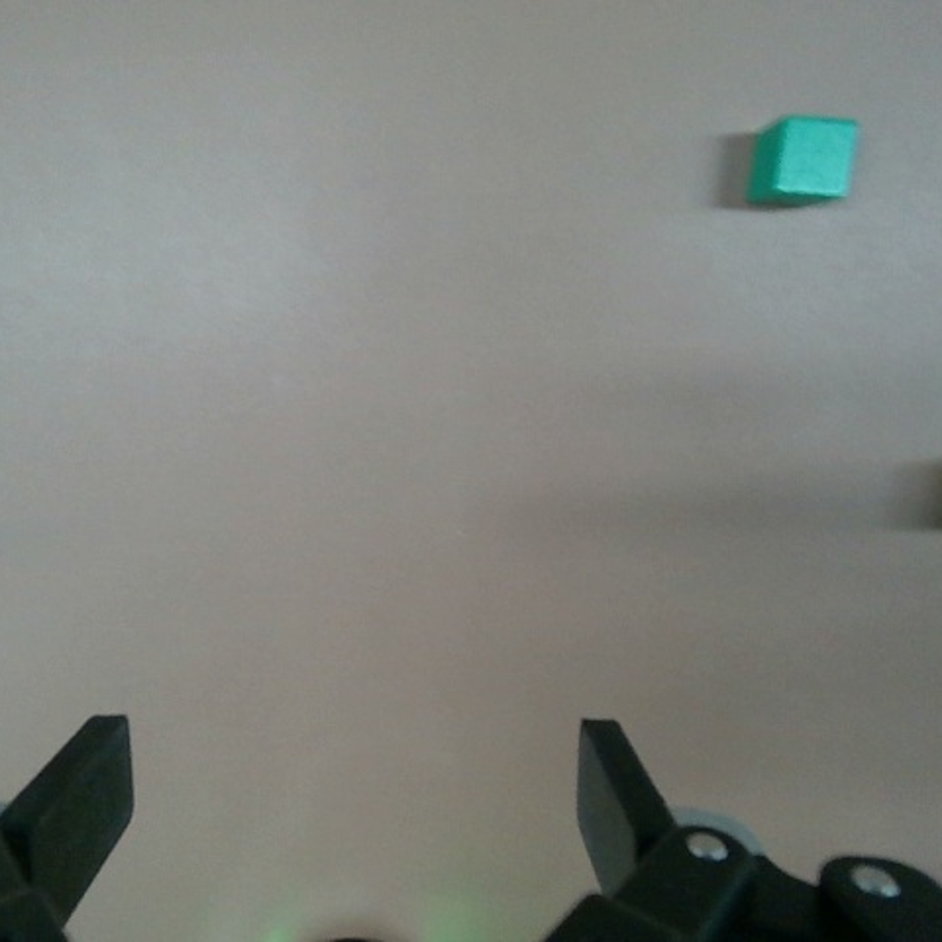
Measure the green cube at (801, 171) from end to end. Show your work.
Physical size ~ 5.9 cm
Opposite edges: (799, 206), (805, 115)
Size in pixels = sqrt((805 - 799)**2 + (206 - 115)**2) = 91 px
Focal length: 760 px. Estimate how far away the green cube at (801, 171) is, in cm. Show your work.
Distance = focal length * physical size / size in pixels = 760 * 5.9 / 91 = 49.3 cm
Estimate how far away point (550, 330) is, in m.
0.590
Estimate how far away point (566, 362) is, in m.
0.595
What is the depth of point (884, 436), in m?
0.595
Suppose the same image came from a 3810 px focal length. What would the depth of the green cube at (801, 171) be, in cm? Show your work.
Distance = focal length * physical size / size in pixels = 3810 * 5.9 / 91 = 247.0 cm
